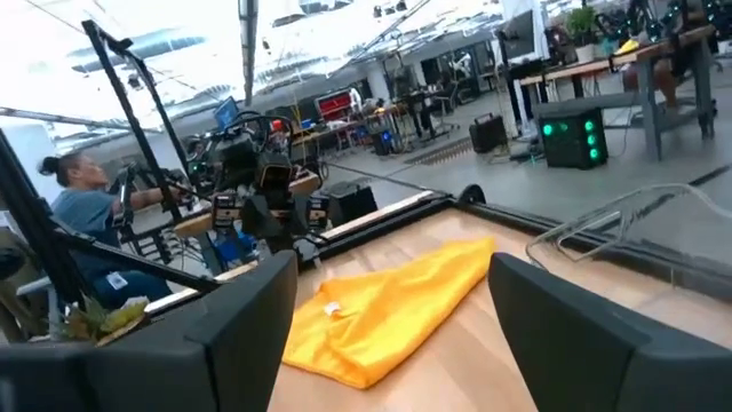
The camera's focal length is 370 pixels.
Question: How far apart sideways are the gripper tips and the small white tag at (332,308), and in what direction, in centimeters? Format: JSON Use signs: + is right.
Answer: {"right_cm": -6.2}

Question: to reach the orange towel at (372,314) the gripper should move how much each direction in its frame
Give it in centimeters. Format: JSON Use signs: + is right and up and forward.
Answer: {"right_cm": -0.4, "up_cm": -23.8, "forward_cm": 29.8}

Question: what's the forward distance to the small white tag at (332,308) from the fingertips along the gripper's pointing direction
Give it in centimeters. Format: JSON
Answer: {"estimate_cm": 35.4}

